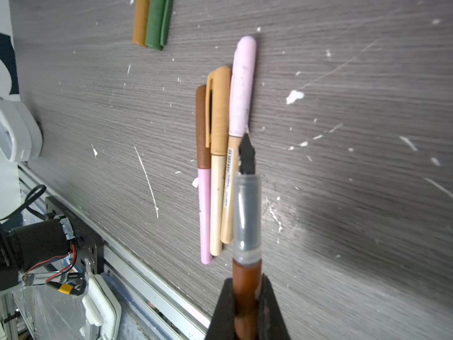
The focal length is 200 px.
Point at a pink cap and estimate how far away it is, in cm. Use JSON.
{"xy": [245, 52], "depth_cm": 12.5}
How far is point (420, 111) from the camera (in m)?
0.10
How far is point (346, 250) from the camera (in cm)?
11.9
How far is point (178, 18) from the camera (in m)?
0.16
